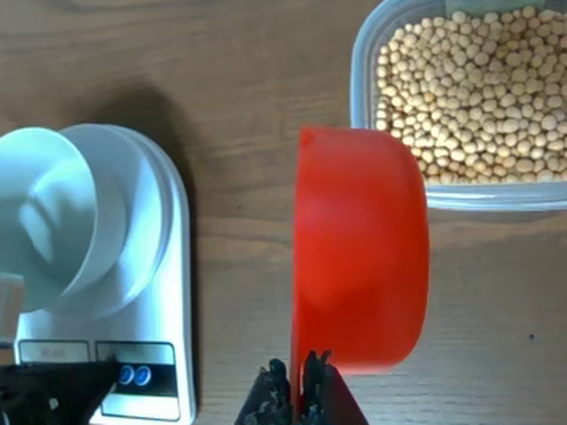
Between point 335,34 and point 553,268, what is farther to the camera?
point 335,34

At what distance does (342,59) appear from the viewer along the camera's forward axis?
35.5 centimetres

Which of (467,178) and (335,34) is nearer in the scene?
(467,178)

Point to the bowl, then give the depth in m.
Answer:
(43,219), 0.379 m

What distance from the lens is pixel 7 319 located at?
29.0cm

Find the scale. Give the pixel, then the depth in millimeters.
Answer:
(169, 259), 357 millimeters

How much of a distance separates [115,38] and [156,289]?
8.44 inches

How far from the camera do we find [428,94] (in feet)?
0.916

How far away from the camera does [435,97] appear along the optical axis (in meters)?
0.277

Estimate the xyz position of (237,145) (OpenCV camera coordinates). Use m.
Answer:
(-0.033, -0.049, 0.376)

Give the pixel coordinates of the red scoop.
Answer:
(359, 251)

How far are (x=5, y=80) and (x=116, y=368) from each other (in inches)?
11.21

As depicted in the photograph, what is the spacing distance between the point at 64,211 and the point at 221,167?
11.9 centimetres

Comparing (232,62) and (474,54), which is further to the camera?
(232,62)

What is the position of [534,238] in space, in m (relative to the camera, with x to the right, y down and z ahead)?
(0.147, 0.016, 0.301)

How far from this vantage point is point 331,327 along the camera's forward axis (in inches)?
4.10

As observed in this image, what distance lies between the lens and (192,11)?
1.320ft

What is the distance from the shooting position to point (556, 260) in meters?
0.295

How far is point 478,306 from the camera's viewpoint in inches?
12.09

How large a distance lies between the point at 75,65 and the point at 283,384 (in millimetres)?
423
